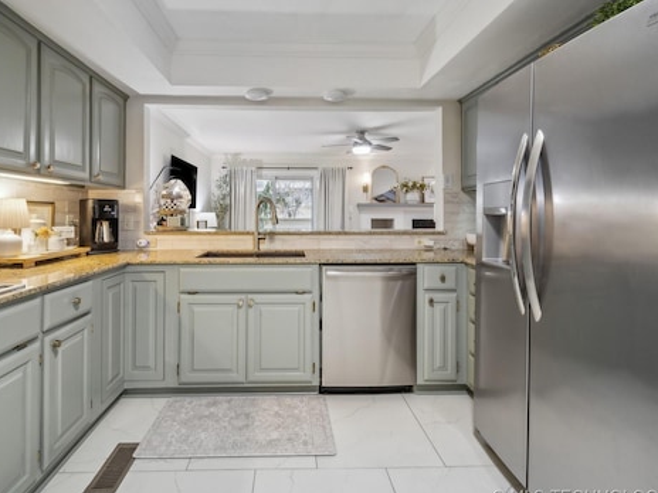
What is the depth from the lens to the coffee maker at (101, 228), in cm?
262.9
